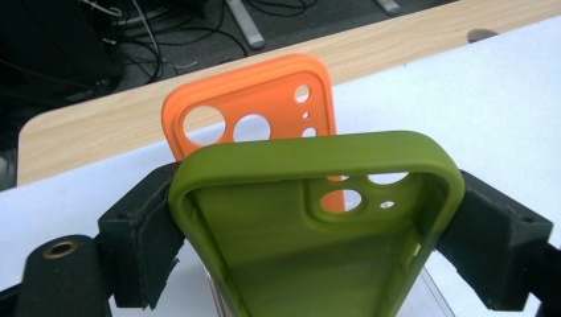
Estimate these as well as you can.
the point at column 338, row 233 depth	4 inches
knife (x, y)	can't see any knife
line length the point at column 353, row 57 to the point at column 80, row 78	45 inches
measured depth of the orange phone case	5 inches
